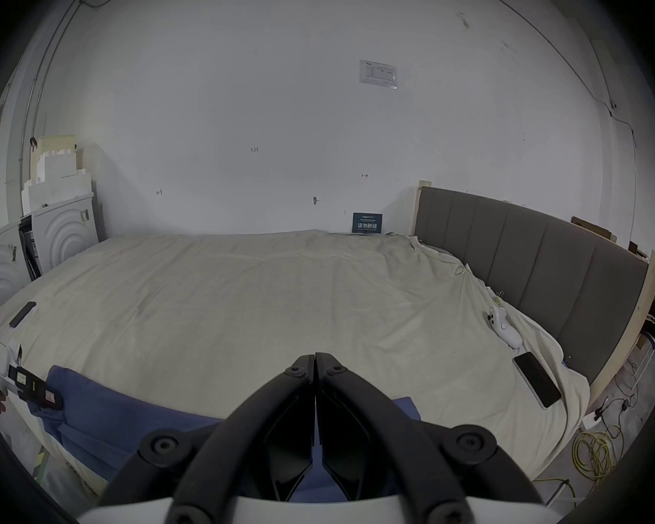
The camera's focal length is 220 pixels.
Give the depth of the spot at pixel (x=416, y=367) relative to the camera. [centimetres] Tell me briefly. 35.0 cm.
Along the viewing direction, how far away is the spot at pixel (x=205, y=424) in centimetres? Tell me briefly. It's roughly 21.8 cm from the lens.
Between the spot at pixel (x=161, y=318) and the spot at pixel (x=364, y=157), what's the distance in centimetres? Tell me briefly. Looks like 116.5 cm.
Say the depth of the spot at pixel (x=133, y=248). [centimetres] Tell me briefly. Approximately 80.9 cm.
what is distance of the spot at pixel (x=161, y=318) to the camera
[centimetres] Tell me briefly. About 40.5 cm from the camera.
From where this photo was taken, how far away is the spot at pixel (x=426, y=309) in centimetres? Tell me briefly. 50.5 cm or so.
